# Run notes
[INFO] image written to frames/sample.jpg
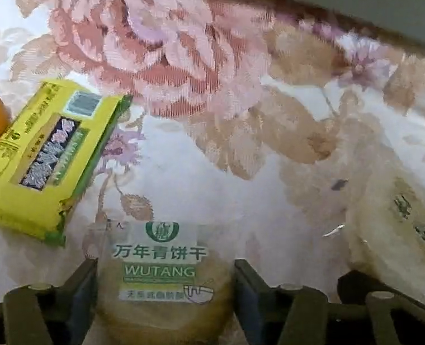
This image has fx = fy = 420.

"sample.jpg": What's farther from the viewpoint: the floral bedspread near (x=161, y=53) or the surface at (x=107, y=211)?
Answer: The floral bedspread near (x=161, y=53).
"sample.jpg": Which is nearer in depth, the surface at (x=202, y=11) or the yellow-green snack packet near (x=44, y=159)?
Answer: The yellow-green snack packet near (x=44, y=159).
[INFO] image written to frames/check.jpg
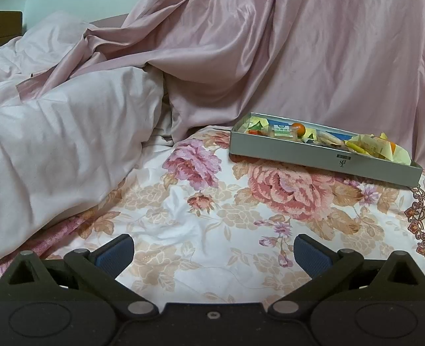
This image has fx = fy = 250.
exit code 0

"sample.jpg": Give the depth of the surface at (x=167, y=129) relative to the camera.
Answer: Approx. 23.6 cm.
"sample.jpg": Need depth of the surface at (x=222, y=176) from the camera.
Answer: Approx. 22.3 cm.
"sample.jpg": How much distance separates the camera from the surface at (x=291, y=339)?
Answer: Approx. 7.8 cm.
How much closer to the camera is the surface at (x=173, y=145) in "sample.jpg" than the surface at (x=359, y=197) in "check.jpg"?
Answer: 13.7 cm.
